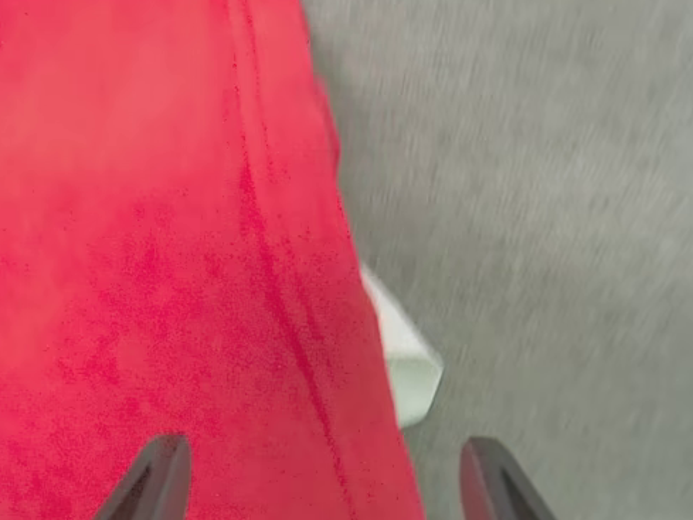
The z-distance from the camera to the spot at pixel column 459, row 51 is 16.9cm.
The distance between the camera and the spot at pixel column 265, row 271 comes out to 16.0cm.
From the spot at pixel column 410, row 364 to the spot at pixel column 265, row 271 it is 4.0cm.
Measured from the camera, the spot at pixel column 452, row 64 is 16.9cm away.
The distance between the camera and the spot at pixel column 410, row 364 comes out to 16.3cm.
The distance from the spot at pixel column 459, row 51 to the spot at pixel column 682, row 305 is 7.7cm.
The spot at pixel column 278, row 323 lies at roughly 16.1cm from the camera.
The straight-line distance between the spot at pixel column 452, row 64 and the spot at pixel column 278, row 323 is 7.3cm.
